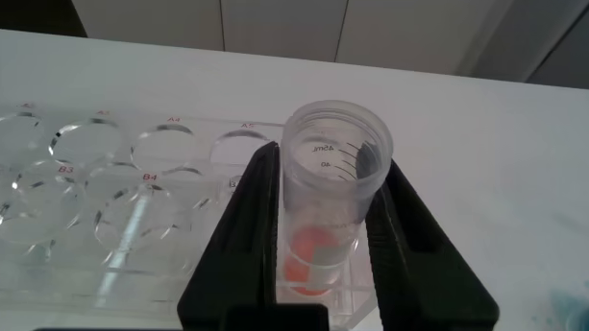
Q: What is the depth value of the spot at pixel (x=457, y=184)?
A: Around 22.5 centimetres.
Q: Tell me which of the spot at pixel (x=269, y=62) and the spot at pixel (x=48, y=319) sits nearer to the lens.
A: The spot at pixel (x=48, y=319) is in front.
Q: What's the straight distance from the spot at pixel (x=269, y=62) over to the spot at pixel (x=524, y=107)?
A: Around 23.7 centimetres.
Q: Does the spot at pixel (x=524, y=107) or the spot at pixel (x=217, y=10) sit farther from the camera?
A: The spot at pixel (x=217, y=10) is further.
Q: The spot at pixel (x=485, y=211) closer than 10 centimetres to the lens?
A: no
